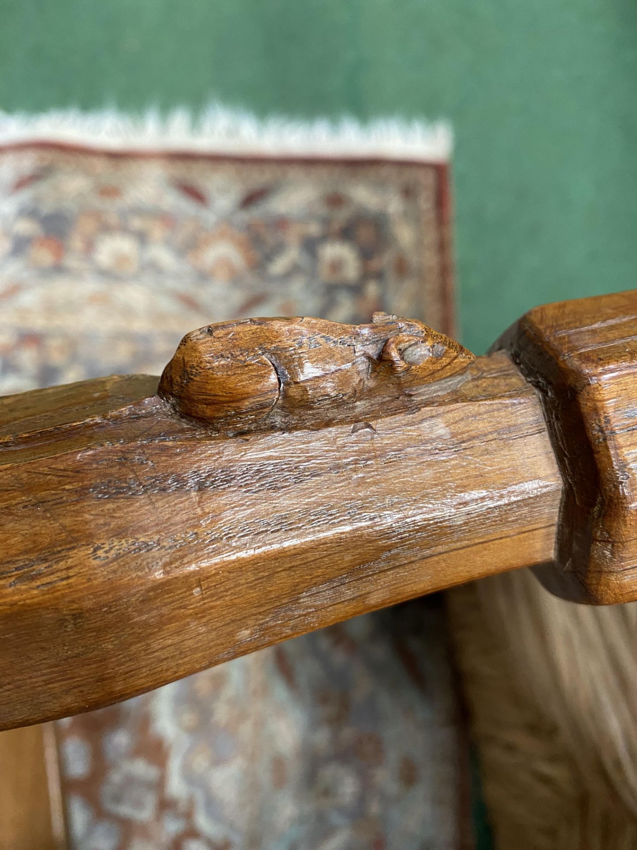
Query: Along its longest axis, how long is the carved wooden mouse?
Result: 4.7 centimeters
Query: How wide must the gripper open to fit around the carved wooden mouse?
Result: 1.6 centimeters
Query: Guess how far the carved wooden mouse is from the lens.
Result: 14.5 centimeters
